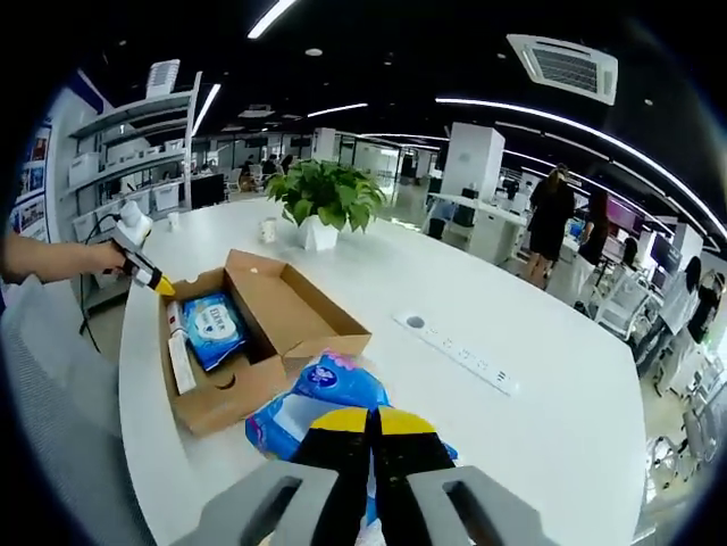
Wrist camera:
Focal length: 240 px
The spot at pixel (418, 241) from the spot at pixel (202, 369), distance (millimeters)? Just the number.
920
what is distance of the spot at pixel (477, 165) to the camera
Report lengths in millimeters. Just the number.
4590
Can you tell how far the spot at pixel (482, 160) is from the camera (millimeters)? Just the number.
4485
